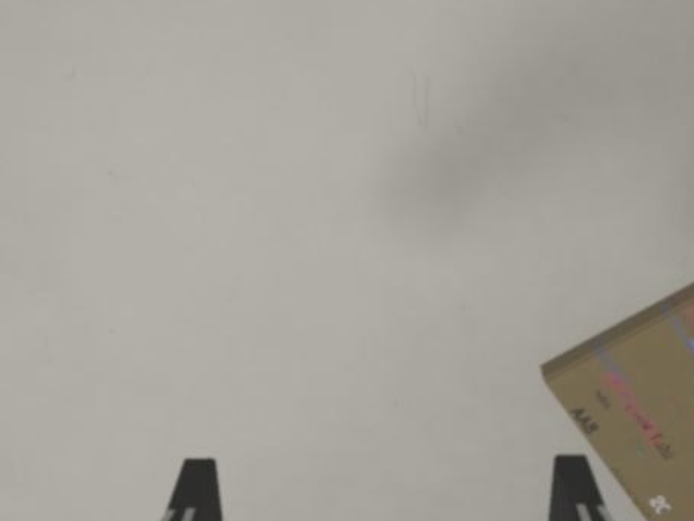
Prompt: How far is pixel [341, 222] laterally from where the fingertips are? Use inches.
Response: Left by 0.5 inches.

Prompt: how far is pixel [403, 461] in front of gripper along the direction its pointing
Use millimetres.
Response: Approx. 100 millimetres.

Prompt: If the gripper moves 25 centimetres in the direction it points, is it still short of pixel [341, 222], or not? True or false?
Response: False.

